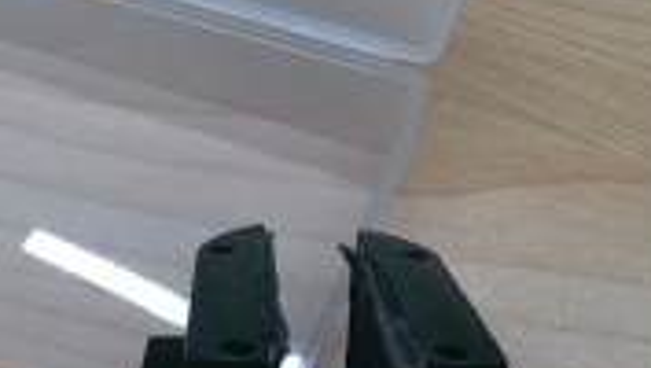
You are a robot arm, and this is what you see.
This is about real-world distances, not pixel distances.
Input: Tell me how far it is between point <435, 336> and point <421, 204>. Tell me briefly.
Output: Just about 0.062m.
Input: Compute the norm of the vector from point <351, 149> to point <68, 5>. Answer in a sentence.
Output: It comes to 0.058m.
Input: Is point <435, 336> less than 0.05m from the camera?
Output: No.
